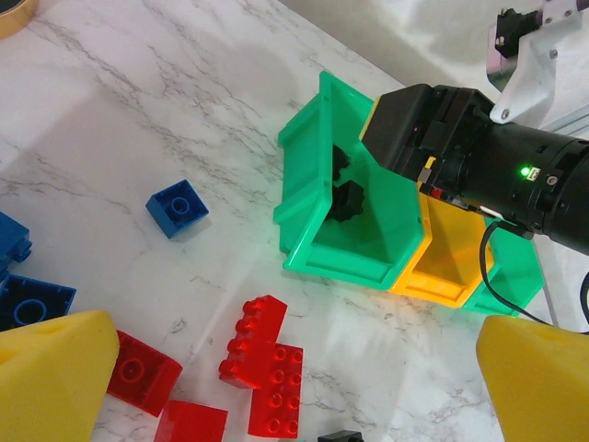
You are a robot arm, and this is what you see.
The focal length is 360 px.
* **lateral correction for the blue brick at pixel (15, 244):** left
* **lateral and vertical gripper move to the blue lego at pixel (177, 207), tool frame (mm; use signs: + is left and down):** [92, 54]
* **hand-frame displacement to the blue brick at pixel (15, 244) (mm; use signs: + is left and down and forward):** [153, 34, 90]
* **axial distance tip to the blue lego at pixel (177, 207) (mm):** 172
